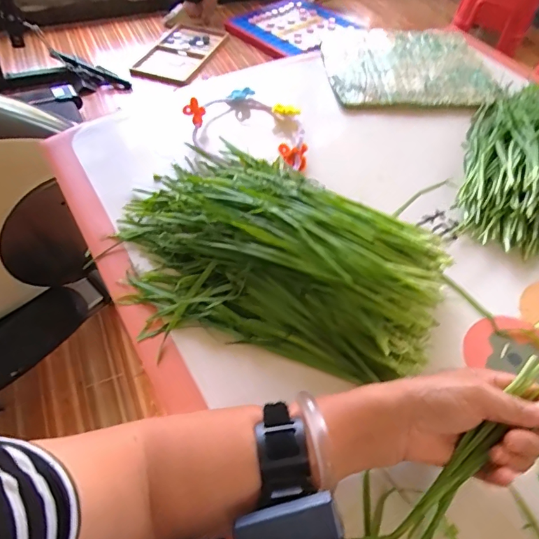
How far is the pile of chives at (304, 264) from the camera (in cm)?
42.5
